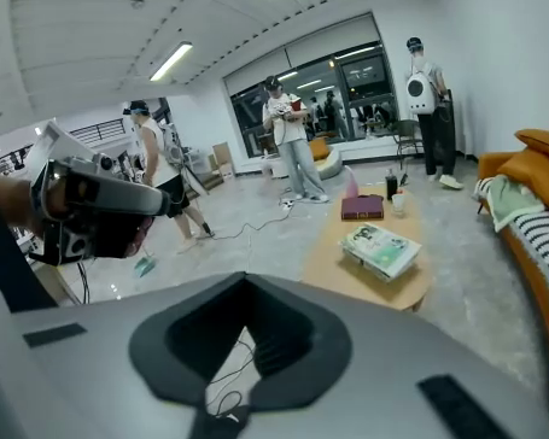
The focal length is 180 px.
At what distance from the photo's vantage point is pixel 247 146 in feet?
14.497

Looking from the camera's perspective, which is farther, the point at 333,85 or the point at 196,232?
the point at 333,85

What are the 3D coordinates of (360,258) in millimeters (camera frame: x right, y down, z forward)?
(317, 149, 664)

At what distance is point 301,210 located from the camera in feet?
7.371

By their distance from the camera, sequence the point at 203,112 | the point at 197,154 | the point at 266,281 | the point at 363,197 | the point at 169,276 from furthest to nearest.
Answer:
the point at 197,154, the point at 203,112, the point at 169,276, the point at 363,197, the point at 266,281

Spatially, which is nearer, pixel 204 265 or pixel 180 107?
pixel 204 265

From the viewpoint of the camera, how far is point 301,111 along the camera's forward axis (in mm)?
1920

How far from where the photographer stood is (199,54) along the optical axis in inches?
98.23

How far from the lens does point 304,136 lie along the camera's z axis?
2122 millimetres

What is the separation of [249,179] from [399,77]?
355.3 cm

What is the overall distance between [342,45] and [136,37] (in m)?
3.372

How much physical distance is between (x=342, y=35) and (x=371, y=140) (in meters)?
1.986

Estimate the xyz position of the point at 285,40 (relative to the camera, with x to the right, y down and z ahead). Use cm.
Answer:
(33.2, -331.5, 247.8)

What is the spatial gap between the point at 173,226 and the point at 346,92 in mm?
3936

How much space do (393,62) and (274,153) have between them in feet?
9.355

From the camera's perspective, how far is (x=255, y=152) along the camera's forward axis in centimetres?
447.5

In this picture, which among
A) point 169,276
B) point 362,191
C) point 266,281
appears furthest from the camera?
point 169,276

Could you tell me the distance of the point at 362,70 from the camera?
2517mm

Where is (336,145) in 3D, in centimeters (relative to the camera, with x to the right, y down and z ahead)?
(122.1, -139.3, 329.9)

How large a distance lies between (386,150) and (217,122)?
3.828 metres

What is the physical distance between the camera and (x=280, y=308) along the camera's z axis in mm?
83

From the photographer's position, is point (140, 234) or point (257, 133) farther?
point (257, 133)

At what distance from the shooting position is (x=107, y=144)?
343.4cm
